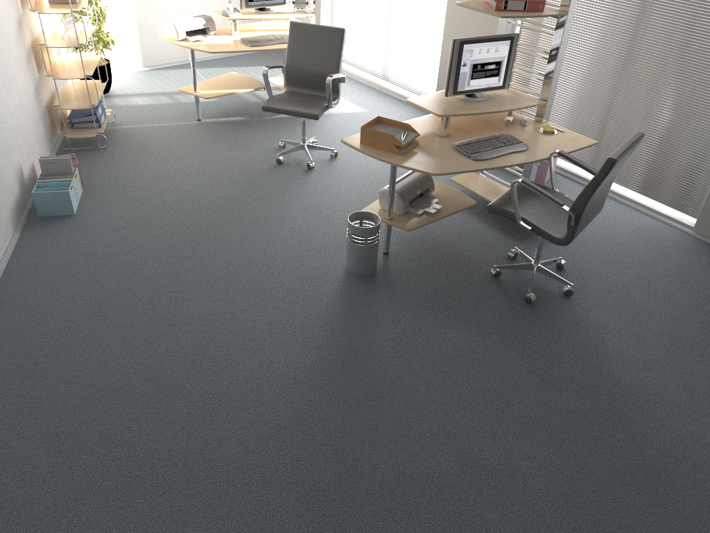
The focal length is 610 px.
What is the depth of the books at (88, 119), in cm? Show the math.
Endpoints: (70, 128), (106, 113)
Physical size ≈ 34.7 cm
Size in pixels = √((106 - 70)² + (128 - 113)²) = 39 px
Distance from the camera = focal length · physical size / size in pixels = 610 · 34.7 / 39 = 542.7 cm
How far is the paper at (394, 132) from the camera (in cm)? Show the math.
Endpoints: (370, 128), (412, 139)
Physical size ≈ 27.9 cm
Size in pixels = √((412 - 370)² + (139 - 128)²) = 43 px
Distance from the camera = focal length · physical size / size in pixels = 610 · 27.9 / 43 = 395.8 cm
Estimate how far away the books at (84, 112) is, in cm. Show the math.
Endpoints: (69, 123), (106, 109)
Physical size ≈ 34.6 cm
Size in pixels = √((106 - 69)² + (123 - 109)²) = 40 px
Distance from the camera = focal length · physical size / size in pixels = 610 · 34.6 / 40 = 527.6 cm
